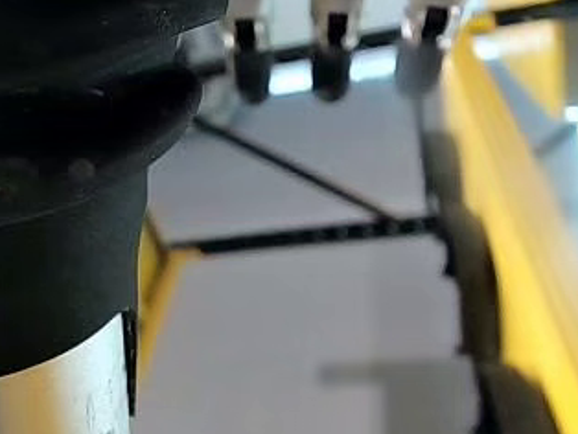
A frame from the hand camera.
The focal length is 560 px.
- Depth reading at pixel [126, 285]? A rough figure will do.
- 9 centimetres
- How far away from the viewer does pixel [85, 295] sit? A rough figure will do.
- 8 centimetres
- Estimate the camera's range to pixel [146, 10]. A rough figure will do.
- 6 centimetres
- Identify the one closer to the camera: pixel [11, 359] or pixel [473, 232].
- Pixel [11, 359]
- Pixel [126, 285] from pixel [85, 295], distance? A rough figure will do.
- 1 centimetre
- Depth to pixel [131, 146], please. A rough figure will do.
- 7 centimetres
